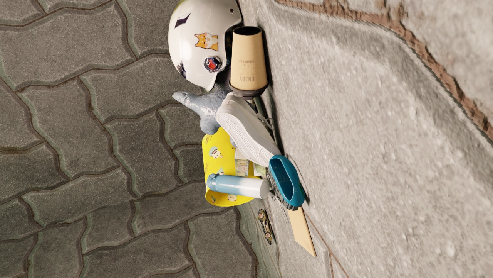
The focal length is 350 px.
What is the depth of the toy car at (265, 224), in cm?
153.5
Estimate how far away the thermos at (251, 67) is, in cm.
77.8
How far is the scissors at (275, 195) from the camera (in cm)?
113.6
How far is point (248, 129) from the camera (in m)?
0.831
